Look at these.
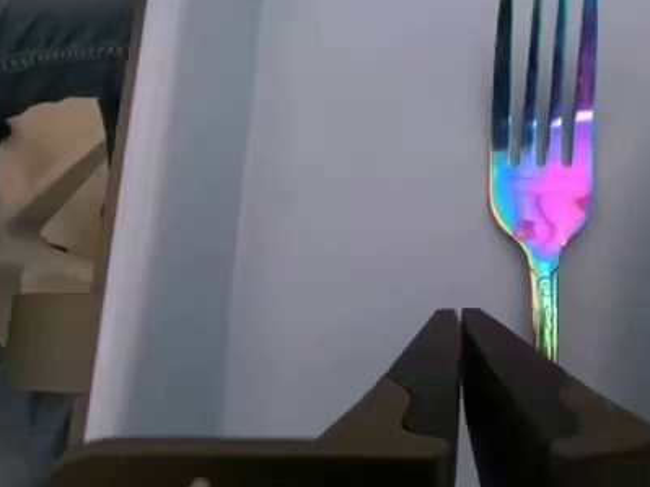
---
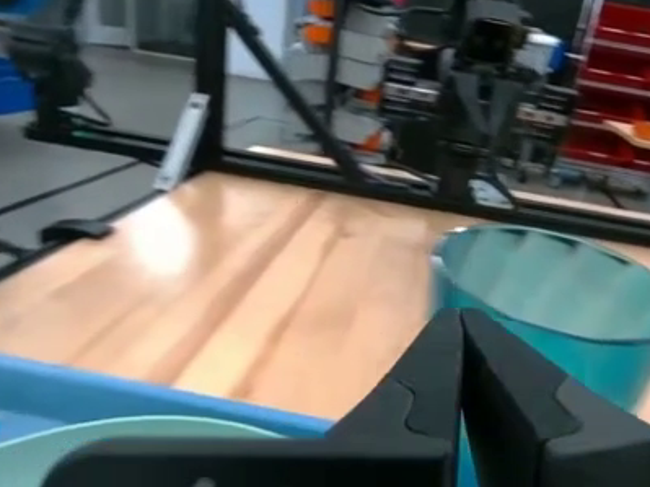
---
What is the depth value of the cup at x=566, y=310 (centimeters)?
Estimated at 20.6 centimetres.
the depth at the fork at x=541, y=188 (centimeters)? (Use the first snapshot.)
12.2 centimetres or so.
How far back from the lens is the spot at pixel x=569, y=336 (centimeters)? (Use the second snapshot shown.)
I'd say 13.8 centimetres.
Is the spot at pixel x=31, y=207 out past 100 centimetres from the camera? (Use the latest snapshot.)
Yep.
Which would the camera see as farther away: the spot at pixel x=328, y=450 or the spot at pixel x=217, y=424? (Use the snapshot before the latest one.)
It's the spot at pixel x=217, y=424.
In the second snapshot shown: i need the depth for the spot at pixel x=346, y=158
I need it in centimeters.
Roughly 72.0 centimetres.
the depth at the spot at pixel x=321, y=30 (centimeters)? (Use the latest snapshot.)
Close to 241.1 centimetres.
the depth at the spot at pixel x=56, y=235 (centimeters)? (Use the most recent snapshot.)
About 53.2 centimetres from the camera.
